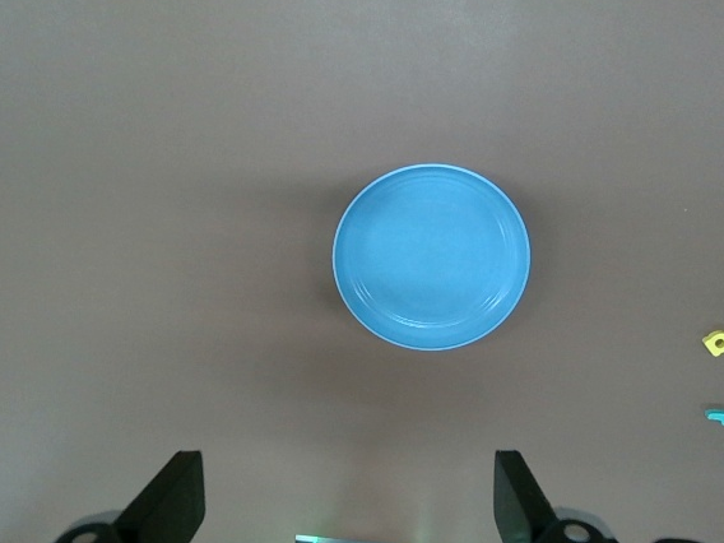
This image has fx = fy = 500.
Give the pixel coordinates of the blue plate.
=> <431, 256>
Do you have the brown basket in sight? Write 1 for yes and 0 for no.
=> 0
